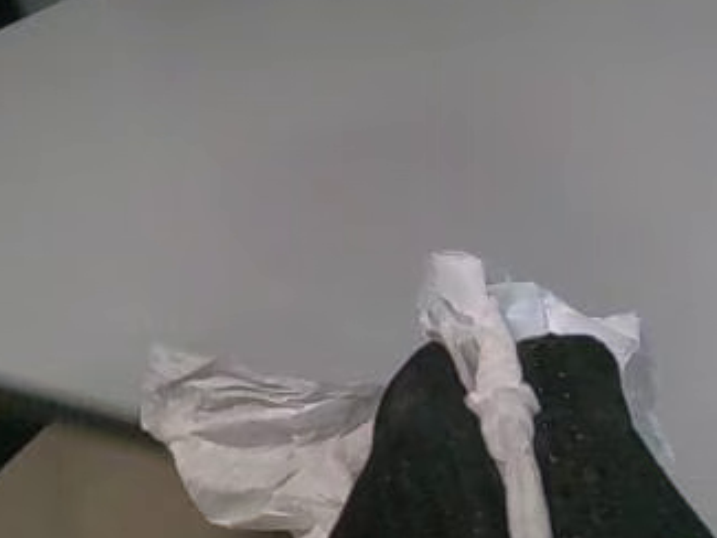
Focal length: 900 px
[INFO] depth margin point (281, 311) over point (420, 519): 26.7 centimeters
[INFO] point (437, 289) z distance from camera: 9.9 centimeters
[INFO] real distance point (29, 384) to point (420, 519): 28.2 centimeters
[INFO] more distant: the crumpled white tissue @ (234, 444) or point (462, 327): the crumpled white tissue @ (234, 444)
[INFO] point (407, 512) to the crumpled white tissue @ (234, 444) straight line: 5.2 centimeters
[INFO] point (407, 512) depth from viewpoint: 6.6 centimeters
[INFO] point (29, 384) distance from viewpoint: 31.9 centimeters
